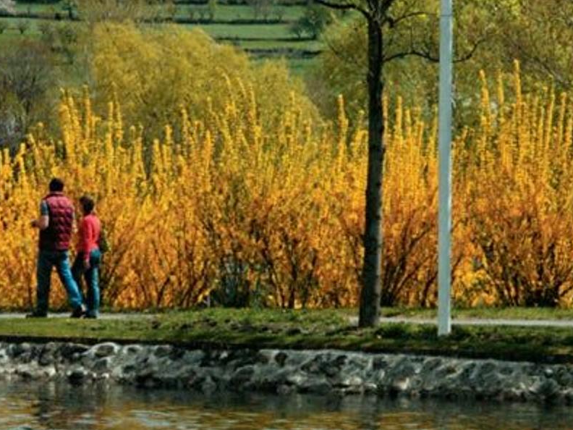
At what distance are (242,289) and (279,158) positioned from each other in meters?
2.16

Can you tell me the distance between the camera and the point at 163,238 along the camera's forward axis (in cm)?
3295

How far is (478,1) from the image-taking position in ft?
87.1

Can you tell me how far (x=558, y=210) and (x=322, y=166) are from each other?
3.50 m

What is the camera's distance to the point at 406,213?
3143cm

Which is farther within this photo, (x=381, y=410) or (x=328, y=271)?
(x=328, y=271)

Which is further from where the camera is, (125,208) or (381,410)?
(125,208)

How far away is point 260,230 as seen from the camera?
32091 millimetres

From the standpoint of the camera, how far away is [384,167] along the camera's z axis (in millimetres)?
31070

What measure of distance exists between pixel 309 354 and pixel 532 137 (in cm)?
766

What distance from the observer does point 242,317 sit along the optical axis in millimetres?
27931

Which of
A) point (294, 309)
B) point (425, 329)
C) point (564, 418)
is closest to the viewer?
point (564, 418)

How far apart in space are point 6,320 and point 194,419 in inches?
307

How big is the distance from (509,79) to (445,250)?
4034 cm

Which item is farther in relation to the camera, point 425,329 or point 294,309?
point 294,309

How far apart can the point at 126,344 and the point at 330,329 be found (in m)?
2.45

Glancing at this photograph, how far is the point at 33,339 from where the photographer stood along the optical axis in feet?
87.9

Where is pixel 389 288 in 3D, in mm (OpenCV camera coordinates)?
(1516, 1080, 32148)

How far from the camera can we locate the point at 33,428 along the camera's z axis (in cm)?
2058

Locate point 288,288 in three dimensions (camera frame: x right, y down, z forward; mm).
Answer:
(27, 1087, 32346)

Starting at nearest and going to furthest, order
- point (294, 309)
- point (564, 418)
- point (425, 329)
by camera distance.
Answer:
1. point (564, 418)
2. point (425, 329)
3. point (294, 309)

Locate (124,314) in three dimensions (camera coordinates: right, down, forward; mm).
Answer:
(-2260, 1390, 30501)

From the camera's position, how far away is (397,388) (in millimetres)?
24189
